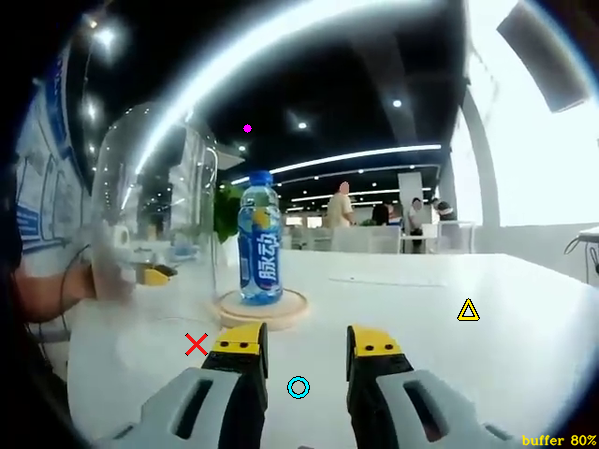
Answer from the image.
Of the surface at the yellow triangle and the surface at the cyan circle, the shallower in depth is the surface at the cyan circle.
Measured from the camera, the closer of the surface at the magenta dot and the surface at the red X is the surface at the red X.
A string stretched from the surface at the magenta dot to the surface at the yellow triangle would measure 143.6 in.
